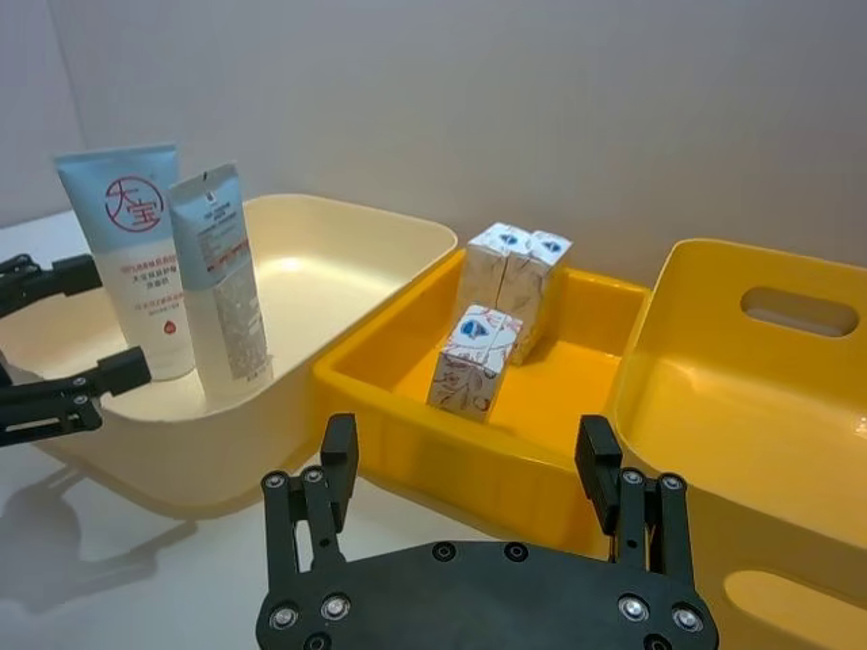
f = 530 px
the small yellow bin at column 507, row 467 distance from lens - 28.2 centimetres
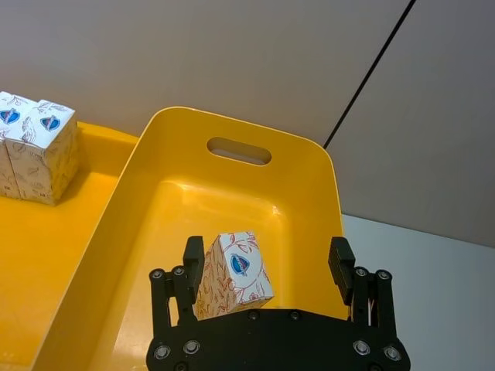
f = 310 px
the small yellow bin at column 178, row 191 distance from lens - 40.2 centimetres
